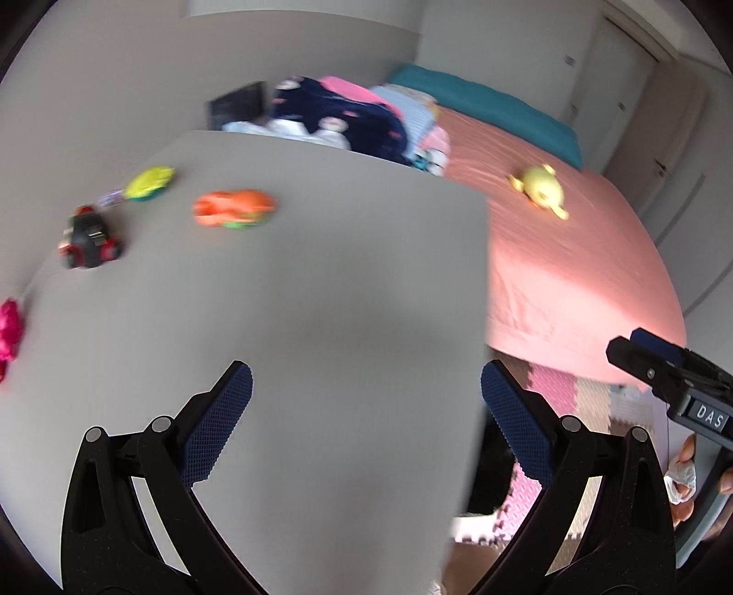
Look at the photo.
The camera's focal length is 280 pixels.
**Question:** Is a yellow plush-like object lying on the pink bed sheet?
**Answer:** Yes, it is.

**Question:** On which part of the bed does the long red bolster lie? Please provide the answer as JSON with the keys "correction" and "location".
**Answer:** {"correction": "The long bolster is teal, not red.", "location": "along the far edge of the bed"}

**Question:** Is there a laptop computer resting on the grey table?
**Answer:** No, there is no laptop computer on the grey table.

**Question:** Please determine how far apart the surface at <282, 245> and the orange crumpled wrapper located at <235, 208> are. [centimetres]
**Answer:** 5.3

